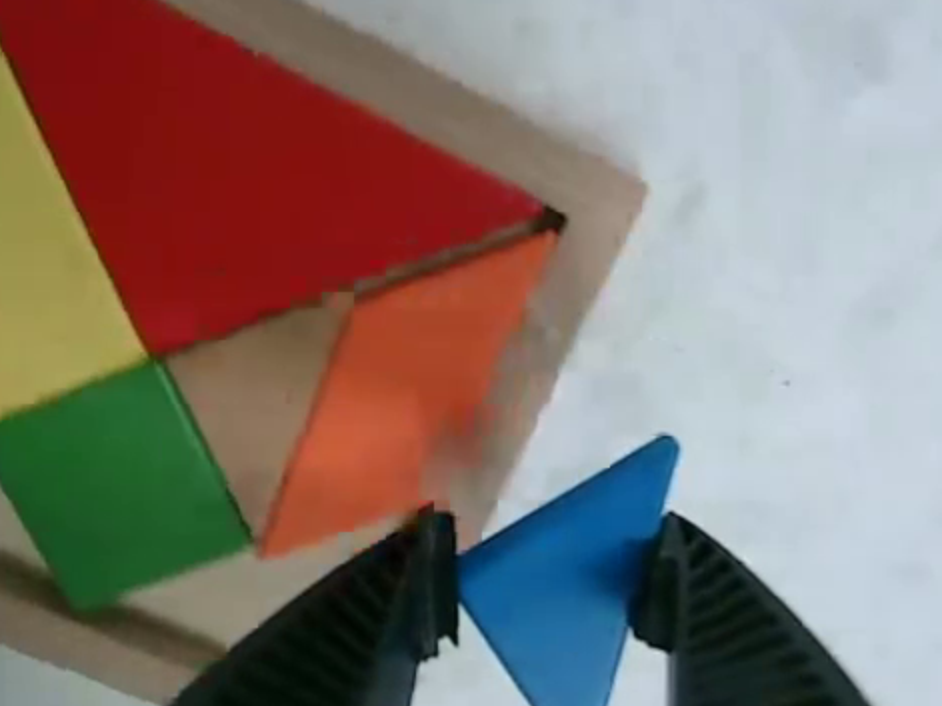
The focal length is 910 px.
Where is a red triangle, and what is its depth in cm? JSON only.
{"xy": [241, 193], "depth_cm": 15.2}
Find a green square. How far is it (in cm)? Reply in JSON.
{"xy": [107, 473], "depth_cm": 16.6}
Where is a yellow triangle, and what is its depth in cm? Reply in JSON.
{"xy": [1, 313], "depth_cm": 15.3}
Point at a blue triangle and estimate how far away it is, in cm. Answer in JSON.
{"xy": [529, 623], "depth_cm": 12.5}
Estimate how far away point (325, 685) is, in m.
0.095
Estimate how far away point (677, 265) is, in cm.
16.4
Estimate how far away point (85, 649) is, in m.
0.173
